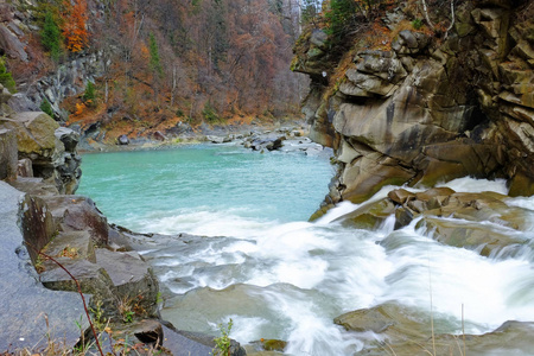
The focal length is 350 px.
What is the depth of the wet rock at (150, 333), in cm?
272.1
